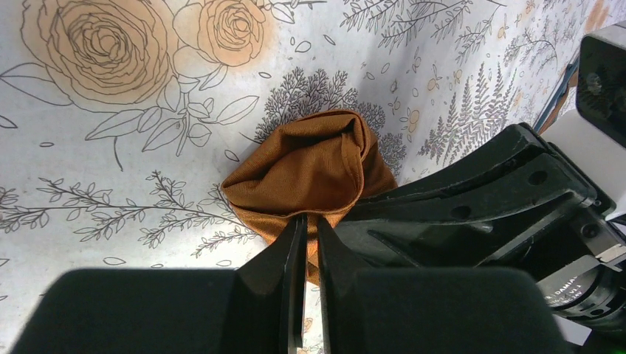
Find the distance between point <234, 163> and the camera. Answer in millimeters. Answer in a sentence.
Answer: The scene depth at point <234, 163> is 141 mm.
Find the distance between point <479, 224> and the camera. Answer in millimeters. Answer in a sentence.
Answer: The scene depth at point <479, 224> is 145 mm.
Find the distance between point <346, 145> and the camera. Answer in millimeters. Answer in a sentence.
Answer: The scene depth at point <346, 145> is 150 mm.
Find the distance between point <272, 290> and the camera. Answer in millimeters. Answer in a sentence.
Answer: The scene depth at point <272, 290> is 68 mm.
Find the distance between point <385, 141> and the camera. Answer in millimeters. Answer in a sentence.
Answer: The scene depth at point <385, 141> is 208 mm.
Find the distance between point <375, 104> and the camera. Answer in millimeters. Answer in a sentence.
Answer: The scene depth at point <375, 104> is 185 mm.
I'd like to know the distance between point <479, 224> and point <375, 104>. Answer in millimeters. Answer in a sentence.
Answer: A straight line from point <479, 224> to point <375, 104> would be 86 mm long.
